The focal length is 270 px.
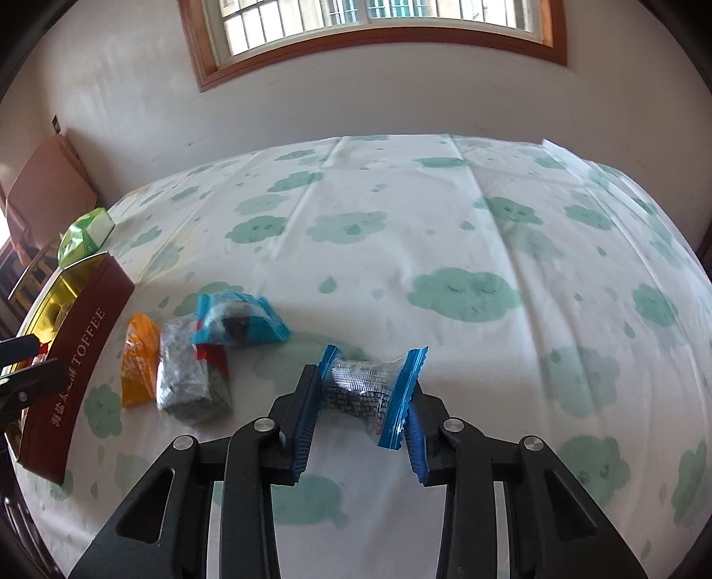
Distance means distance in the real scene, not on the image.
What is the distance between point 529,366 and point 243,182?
388 millimetres

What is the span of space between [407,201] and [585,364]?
195 mm

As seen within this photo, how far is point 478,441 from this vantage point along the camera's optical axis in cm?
6.7

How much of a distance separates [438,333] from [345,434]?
0.072m

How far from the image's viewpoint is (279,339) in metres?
0.153

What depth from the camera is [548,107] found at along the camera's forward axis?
65.0 centimetres

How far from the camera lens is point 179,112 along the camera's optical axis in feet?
2.998

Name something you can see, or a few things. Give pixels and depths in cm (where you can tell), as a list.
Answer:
- cloud-print tablecloth [445, 232]: 20.1 cm
- blue-ended candy [371, 392]: 10.1 cm
- wood-framed window [369, 26]
- white tablecloth [400, 214]: 22.4 cm
- pale wall [334, 103]: 85.9 cm

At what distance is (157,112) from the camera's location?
2.948ft

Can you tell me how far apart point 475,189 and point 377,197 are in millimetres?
101

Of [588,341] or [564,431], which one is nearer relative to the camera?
[564,431]

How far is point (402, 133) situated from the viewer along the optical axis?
91.0 centimetres

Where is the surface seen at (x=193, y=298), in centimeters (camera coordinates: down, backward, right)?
(-0.3, -19.2, -13.1)

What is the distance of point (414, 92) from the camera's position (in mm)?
776

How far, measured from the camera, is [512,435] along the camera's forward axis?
0.102 m

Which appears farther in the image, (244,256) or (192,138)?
(192,138)

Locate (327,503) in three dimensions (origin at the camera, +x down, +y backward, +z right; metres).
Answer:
(0.087, -0.095, -0.013)

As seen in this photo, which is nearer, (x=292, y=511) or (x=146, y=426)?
(x=292, y=511)
